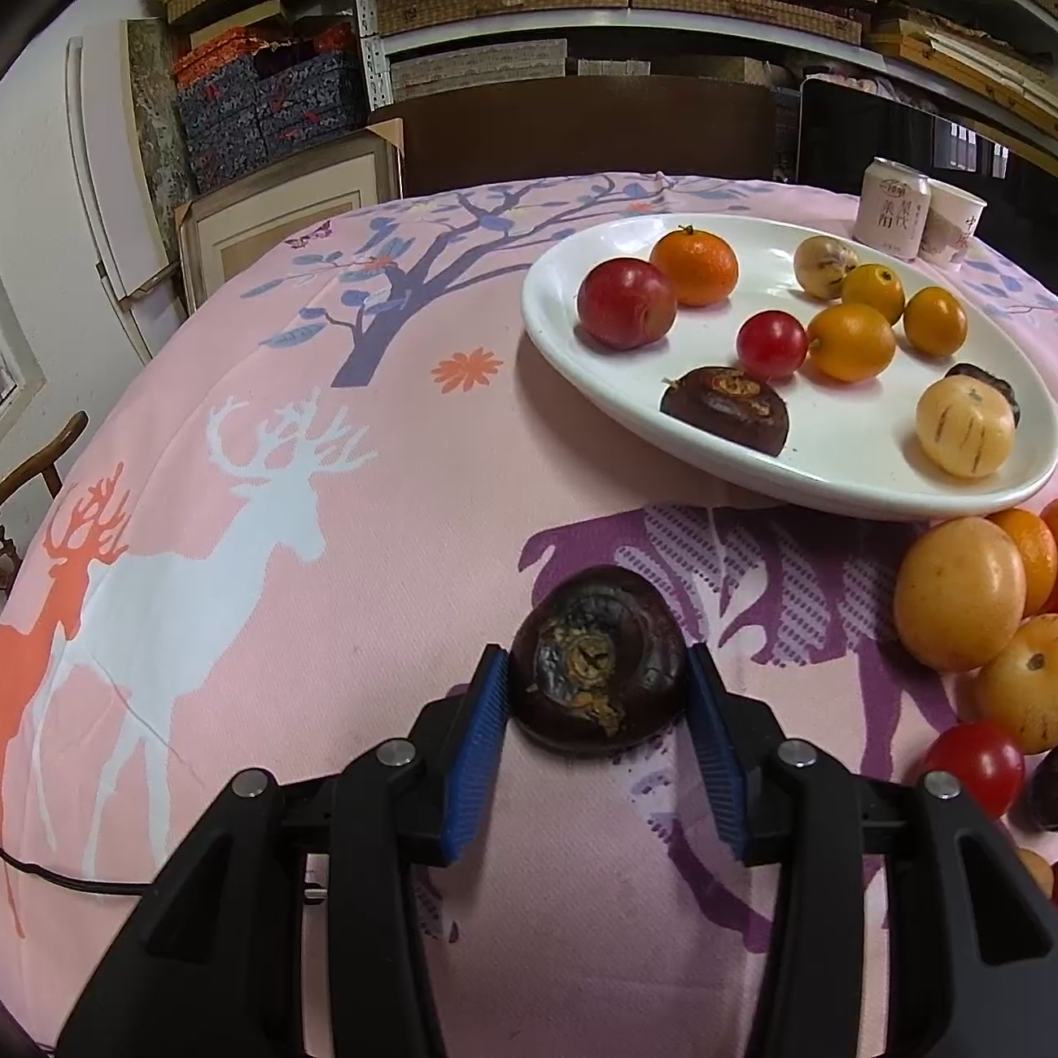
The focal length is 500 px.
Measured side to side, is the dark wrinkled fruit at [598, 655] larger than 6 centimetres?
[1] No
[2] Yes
1
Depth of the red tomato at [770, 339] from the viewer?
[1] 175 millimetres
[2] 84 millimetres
1
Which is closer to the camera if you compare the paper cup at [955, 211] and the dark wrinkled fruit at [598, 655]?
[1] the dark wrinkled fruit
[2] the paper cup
1
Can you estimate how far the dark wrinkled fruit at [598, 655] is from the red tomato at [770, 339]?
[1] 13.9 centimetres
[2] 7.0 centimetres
1
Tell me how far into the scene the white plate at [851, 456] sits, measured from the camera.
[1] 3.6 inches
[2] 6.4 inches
2
